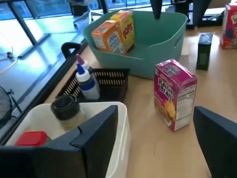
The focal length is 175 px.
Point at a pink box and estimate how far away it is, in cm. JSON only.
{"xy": [174, 94], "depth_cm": 28.5}
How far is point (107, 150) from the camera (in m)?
0.085
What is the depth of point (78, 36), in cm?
279.0
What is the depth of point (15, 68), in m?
2.340
